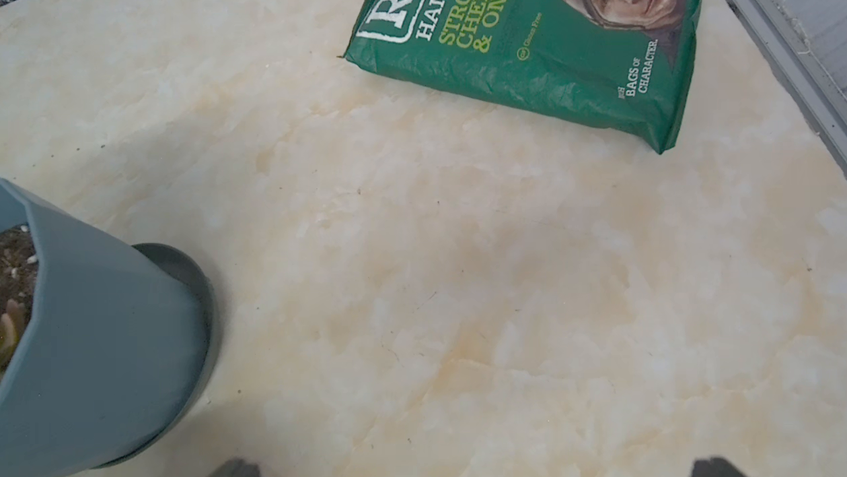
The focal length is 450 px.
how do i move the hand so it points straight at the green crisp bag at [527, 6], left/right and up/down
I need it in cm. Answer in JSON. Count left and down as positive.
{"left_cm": -3.3, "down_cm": -5.7}
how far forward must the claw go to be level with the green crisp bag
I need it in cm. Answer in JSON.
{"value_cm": 27.5}
